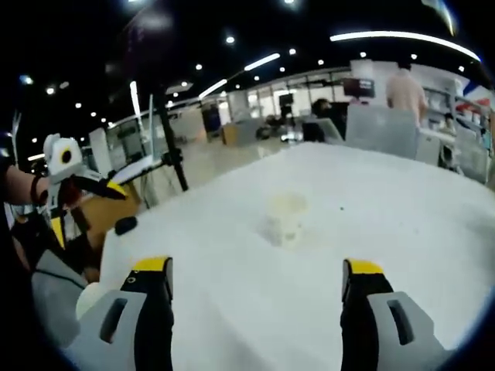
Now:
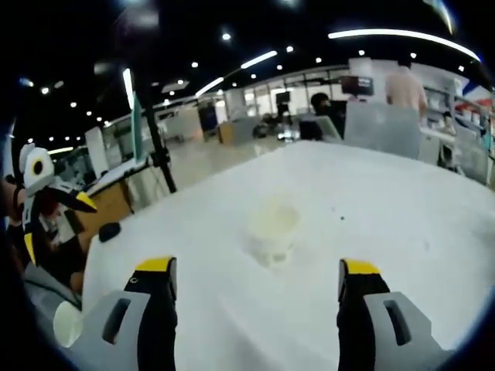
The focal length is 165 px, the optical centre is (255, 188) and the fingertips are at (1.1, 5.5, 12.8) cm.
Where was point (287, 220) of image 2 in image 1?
[294, 214]
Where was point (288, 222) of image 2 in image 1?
[295, 216]
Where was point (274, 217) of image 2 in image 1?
[281, 212]
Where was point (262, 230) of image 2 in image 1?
[271, 223]
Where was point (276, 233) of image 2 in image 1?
[284, 225]
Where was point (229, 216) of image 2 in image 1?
[243, 209]
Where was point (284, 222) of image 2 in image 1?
[291, 216]
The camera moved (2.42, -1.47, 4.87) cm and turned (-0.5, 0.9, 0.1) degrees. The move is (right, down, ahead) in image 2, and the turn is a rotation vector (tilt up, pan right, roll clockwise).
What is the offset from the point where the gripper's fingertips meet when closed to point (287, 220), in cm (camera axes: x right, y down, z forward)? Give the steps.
Match in image 1: (294, 214)
Lens distortion: small
Corrected for the turn = (294, 214) rotated by (0.5, -0.9, -0.1) degrees = (291, 212)
Disparity in y = 212 - 220 = -8 px, too small to triangulate
Depth: about 20.8 cm
Right of the camera: about 4.1 cm
Down from the camera: about 4.2 cm
From the fingertips = (right, down, depth) - fingertips = (4.1, 4.2, 20.8) - (1.1, 5.5, 12.8) = (3.0, -1.3, 8.0) cm
Between the fingers? no
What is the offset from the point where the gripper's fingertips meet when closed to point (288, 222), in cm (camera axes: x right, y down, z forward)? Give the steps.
Match in image 1: (295, 216)
Lens distortion: small
Corrected for the turn = (295, 216) rotated by (0.5, -0.9, -0.1) degrees = (292, 214)
Disparity in y = 214 - 222 = -8 px, too small to triangulate
Depth: about 20.2 cm
Right of the camera: about 4.2 cm
Down from the camera: about 4.4 cm
From the fingertips = (right, down, depth) - fingertips = (4.2, 4.4, 20.2) - (1.1, 5.5, 12.8) = (3.1, -1.1, 7.4) cm
Between the fingers? no
